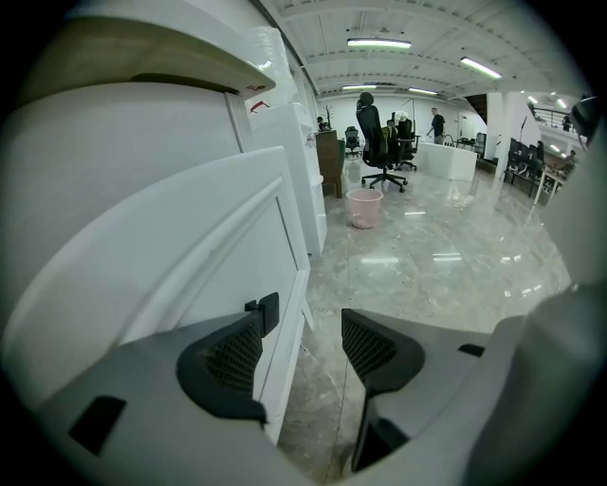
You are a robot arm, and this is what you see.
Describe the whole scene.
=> A gripper with dark ridged pads is next to a white panelled piece of furniture in a bright indoor space with a shiny tiled floor. Further back there are a pink bin, black office chairs and some white furniture. A person in dark clothes stands in the background under long ceiling lights.
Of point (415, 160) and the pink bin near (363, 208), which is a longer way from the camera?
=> Point (415, 160) is further.
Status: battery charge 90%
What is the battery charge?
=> 90%
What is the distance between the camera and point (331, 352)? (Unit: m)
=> It's 0.482 meters away.
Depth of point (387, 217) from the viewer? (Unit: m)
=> 1.154 meters from the camera.
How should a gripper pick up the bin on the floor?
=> Pinch its rim gently and lift upright.
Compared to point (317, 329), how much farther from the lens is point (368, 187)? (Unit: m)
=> Around 1.280 meters deeper.
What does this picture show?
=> It shows a wide-angle view from a gripper beside a white panelled door or cabinet front, looking out over a large office-like room.
